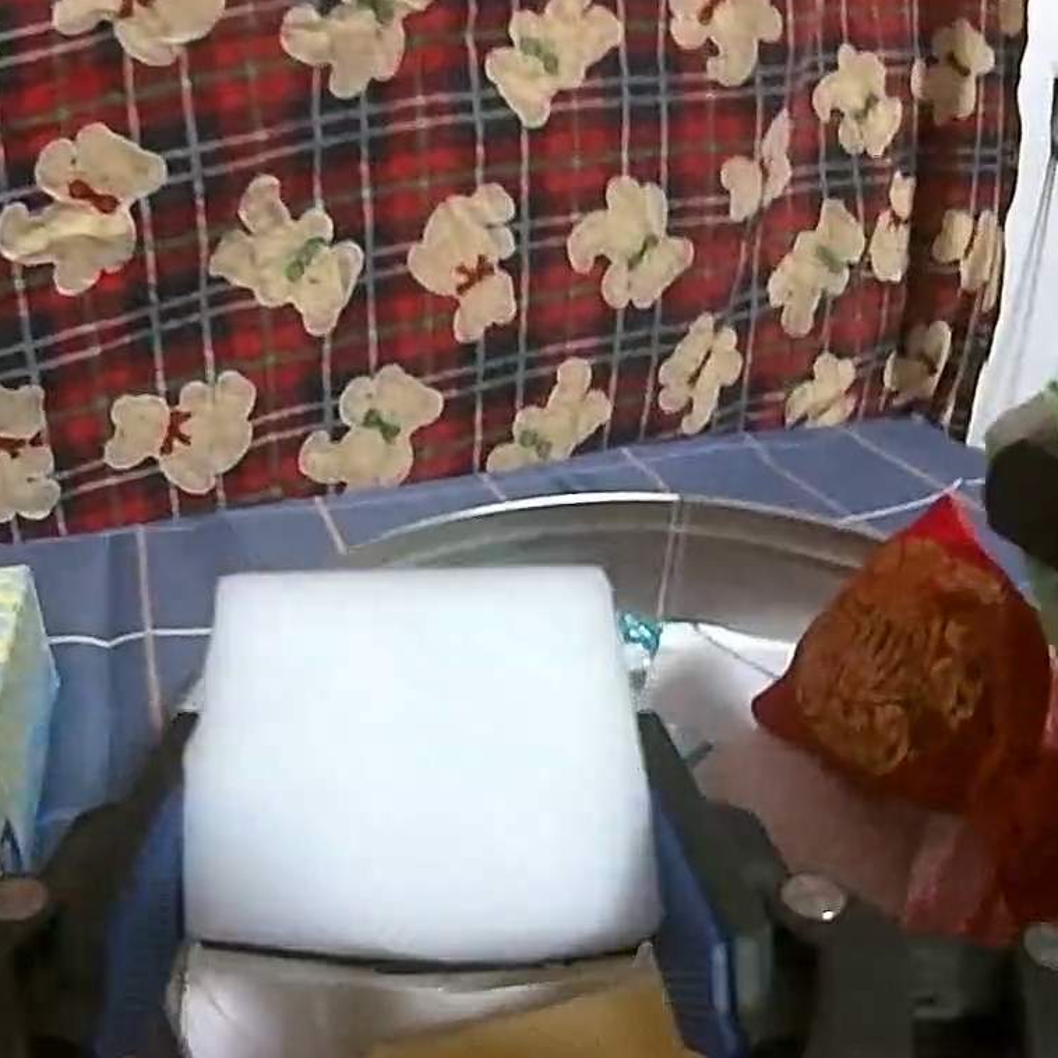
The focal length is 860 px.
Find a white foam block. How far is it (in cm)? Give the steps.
Position in the image: (411, 773)
Edges: (185, 771), (642, 764)
Apparent size = sqrt((642 - 185)^2 + (771 - 764)^2) = 457 px
Physical size ≈ 5.7 cm
Depth = focal length * physical size / apparent size = 860 * 5.7 / 457 = 10.7 cm
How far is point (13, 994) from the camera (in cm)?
6.2
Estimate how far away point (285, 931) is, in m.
0.09
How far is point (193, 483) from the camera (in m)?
0.42
